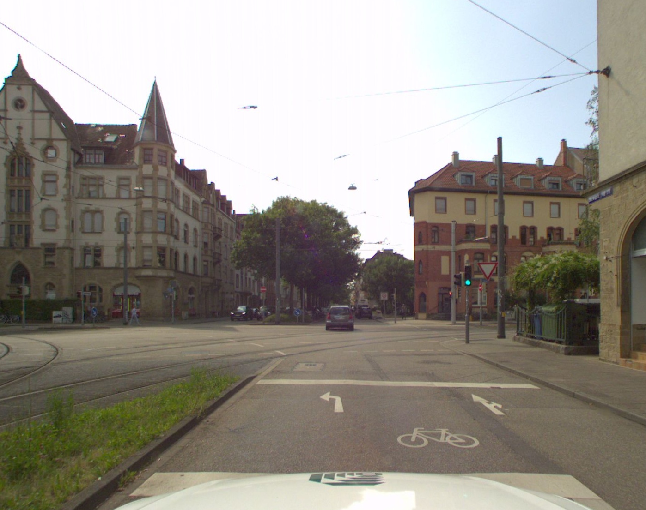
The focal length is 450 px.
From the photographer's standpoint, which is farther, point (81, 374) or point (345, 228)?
point (345, 228)

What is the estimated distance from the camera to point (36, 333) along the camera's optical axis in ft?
83.7

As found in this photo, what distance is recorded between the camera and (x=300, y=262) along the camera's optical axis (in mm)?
43083

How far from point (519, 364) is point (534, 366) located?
1.76ft

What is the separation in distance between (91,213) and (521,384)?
47881 mm

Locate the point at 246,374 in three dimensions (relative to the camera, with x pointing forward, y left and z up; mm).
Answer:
(9494, 1647, -2549)

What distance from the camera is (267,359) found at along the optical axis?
40.7 feet

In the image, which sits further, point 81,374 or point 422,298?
point 422,298

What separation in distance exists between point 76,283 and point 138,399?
45.6 meters

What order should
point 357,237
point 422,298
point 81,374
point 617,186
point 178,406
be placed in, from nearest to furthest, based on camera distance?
point 178,406, point 81,374, point 617,186, point 422,298, point 357,237

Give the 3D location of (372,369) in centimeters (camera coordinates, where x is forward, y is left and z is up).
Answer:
(1043, -119, -271)

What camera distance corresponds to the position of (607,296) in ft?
36.2

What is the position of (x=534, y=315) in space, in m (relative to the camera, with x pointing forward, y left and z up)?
(15.65, -7.58, -2.16)

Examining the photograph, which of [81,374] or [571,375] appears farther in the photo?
[81,374]

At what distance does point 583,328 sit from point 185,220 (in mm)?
47374

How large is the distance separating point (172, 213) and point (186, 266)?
7.89m

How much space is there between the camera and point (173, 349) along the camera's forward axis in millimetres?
15737

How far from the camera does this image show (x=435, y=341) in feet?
62.0

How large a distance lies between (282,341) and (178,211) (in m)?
37.4

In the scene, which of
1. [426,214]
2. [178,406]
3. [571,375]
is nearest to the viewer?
[178,406]

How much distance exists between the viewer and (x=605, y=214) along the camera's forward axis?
11300 millimetres

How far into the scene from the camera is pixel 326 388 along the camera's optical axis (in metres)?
7.87

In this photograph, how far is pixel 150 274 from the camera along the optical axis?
46.1 meters
